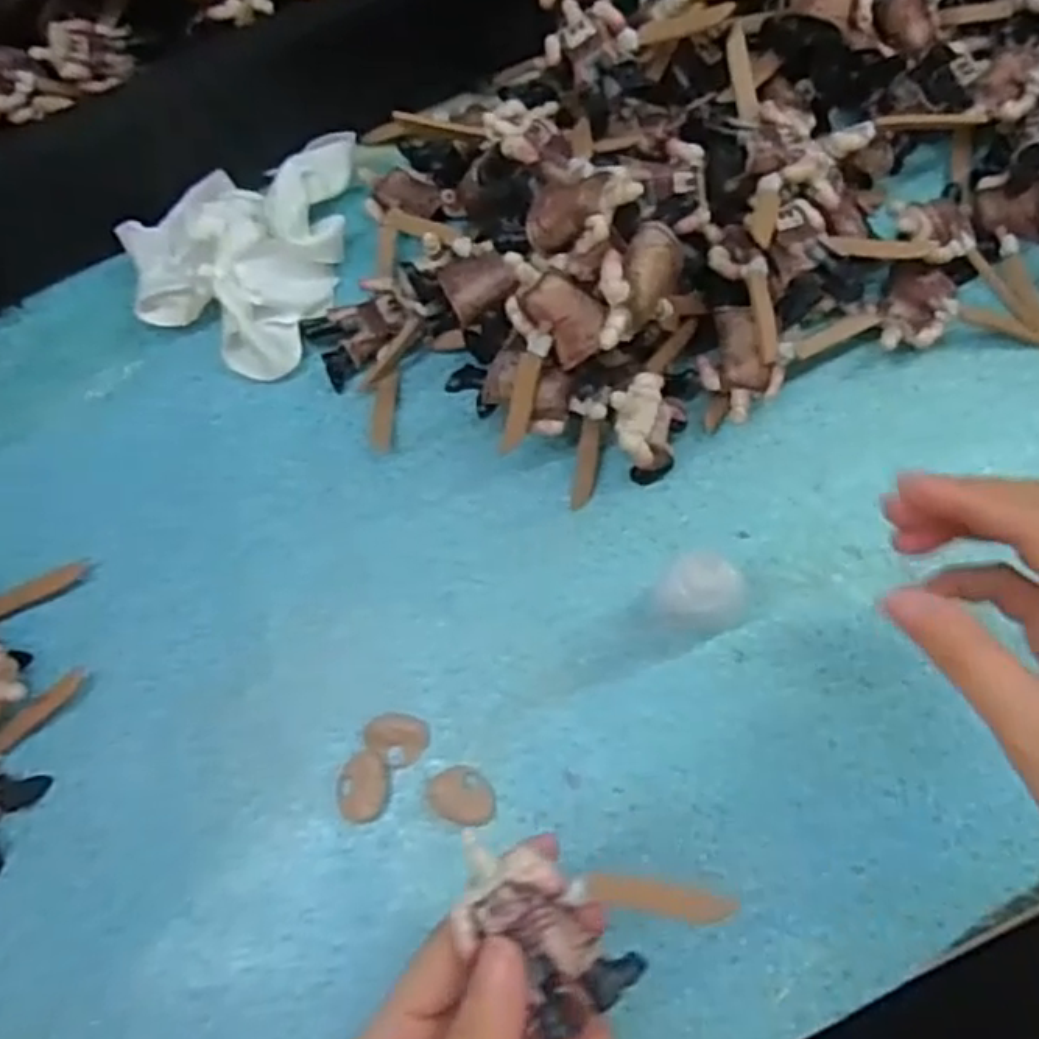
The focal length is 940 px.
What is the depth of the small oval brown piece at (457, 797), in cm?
35.9
